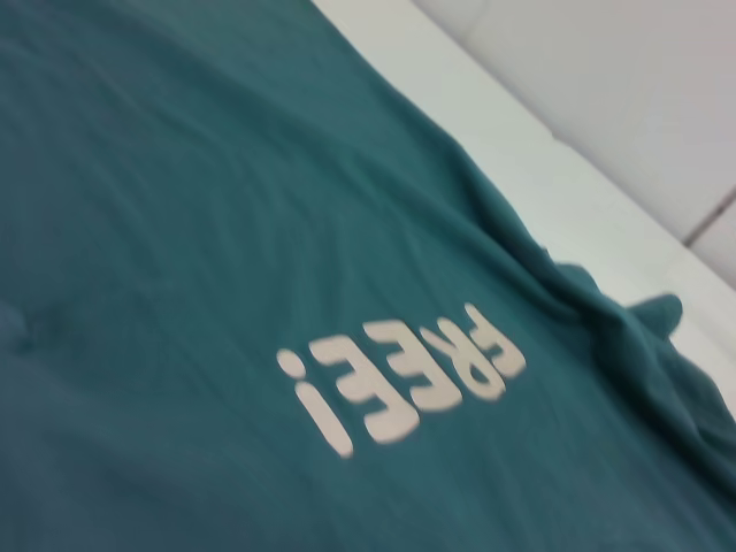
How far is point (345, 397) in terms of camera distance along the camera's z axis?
29.8 cm

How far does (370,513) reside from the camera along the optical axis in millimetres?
258

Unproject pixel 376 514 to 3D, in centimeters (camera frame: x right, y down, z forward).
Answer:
(0.6, 8.6, 25.9)

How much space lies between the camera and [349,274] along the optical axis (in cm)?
37.2

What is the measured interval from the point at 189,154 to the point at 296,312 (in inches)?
4.51

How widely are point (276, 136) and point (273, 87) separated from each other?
66 millimetres

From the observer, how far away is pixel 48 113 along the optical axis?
0.336 m

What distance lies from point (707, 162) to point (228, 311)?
2.155ft

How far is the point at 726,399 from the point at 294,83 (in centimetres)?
39.4

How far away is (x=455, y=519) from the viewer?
28.0cm

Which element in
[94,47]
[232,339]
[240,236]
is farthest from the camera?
[94,47]

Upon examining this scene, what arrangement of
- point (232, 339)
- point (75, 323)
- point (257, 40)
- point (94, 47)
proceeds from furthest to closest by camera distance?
point (257, 40) → point (94, 47) → point (232, 339) → point (75, 323)

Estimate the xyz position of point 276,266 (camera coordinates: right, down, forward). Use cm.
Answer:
(-4.1, -0.7, 34.2)

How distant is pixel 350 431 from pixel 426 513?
0.043m

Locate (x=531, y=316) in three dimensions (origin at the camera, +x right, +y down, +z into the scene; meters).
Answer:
(0.110, 0.023, 0.449)

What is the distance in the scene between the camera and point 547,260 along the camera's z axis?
462 millimetres

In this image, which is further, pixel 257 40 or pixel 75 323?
pixel 257 40

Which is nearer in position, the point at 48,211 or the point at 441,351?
the point at 48,211

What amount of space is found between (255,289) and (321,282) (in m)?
0.043

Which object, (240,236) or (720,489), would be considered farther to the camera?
(720,489)

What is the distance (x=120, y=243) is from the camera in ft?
0.967

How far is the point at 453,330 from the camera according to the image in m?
0.386

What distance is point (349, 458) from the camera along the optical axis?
27.3 centimetres
